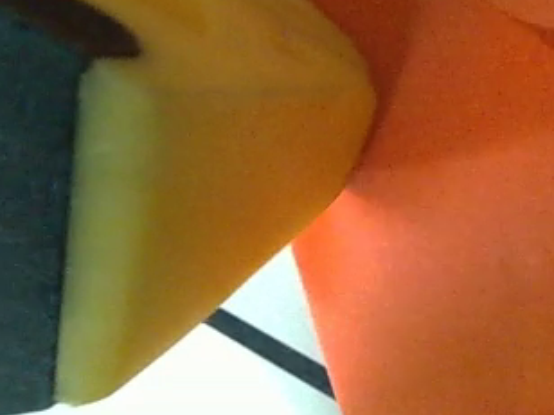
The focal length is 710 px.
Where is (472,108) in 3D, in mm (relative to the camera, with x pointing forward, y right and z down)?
(70, 19, -10)

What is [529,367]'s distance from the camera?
0.07m

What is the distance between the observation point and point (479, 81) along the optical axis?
6.9cm

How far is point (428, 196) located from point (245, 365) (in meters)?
0.04

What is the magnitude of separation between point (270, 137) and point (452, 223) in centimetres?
2.4

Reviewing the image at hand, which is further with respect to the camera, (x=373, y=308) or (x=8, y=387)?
(x=373, y=308)

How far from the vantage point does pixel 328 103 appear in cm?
6.6

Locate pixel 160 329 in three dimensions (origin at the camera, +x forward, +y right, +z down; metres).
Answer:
(0.063, -0.010, 0.011)

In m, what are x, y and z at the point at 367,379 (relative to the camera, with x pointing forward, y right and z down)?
(0.085, 0.011, 0.021)

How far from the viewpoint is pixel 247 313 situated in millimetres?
98

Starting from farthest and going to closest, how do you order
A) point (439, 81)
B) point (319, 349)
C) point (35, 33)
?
1. point (319, 349)
2. point (439, 81)
3. point (35, 33)

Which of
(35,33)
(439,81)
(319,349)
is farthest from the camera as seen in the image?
(319,349)

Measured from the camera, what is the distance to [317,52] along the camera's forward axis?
0.07 m

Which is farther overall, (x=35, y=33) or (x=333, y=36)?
(x=333, y=36)

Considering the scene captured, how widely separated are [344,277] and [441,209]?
16mm

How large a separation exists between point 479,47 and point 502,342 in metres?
0.03

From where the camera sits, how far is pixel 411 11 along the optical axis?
0.238 feet

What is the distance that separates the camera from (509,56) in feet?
0.22

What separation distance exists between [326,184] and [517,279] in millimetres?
22

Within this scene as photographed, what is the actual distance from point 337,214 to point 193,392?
1.73 inches

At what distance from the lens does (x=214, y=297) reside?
0.07 meters

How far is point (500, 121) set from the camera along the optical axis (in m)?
0.07

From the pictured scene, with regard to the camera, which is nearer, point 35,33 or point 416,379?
point 35,33
